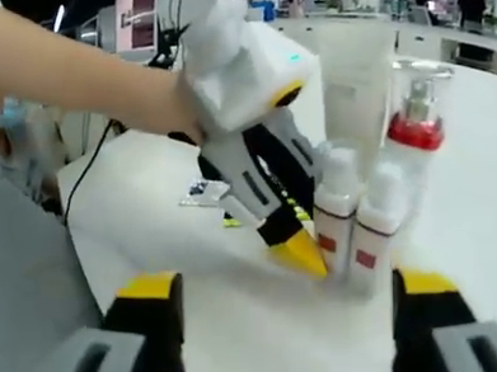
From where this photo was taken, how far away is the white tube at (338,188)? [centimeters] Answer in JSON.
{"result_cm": 15.7}
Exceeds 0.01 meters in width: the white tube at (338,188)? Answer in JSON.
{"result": true}
